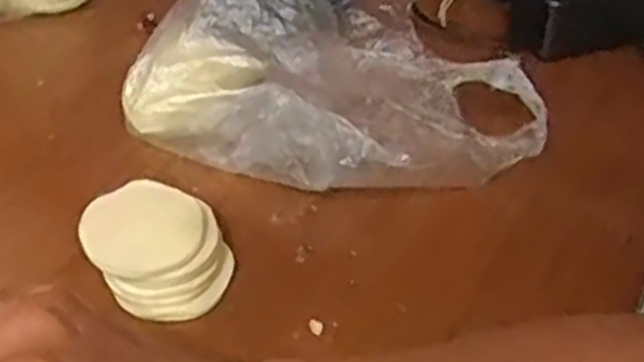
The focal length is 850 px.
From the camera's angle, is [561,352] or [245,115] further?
[245,115]

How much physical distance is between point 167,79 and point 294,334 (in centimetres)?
17.6

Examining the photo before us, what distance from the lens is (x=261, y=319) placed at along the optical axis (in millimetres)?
401

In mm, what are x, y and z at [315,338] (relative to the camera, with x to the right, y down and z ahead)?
(-3, 72, 393)

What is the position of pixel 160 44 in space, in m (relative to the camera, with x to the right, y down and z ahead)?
(-0.094, -0.080, 0.492)

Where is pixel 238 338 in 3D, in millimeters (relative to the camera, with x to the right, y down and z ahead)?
(-38, 72, 395)

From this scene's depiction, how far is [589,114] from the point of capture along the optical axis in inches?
22.45

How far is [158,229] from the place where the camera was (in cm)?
40.8

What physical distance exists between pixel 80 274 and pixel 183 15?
6.43 inches

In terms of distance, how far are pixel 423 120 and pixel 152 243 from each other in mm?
185

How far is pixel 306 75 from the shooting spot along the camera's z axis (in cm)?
48.1

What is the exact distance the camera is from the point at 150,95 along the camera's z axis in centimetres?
48.8

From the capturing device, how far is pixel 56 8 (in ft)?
1.920

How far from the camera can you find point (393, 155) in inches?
17.46

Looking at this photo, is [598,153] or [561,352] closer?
[561,352]

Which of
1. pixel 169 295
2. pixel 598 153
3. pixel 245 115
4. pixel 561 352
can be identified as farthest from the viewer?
pixel 598 153

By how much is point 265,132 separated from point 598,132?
256 millimetres

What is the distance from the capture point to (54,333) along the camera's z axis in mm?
213

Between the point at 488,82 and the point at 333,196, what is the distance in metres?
0.121

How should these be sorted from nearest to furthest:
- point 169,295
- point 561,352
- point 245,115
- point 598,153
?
point 561,352
point 169,295
point 245,115
point 598,153

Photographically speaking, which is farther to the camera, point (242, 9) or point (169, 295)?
point (242, 9)

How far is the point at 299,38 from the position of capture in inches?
18.60

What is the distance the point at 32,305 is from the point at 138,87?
28.9 centimetres
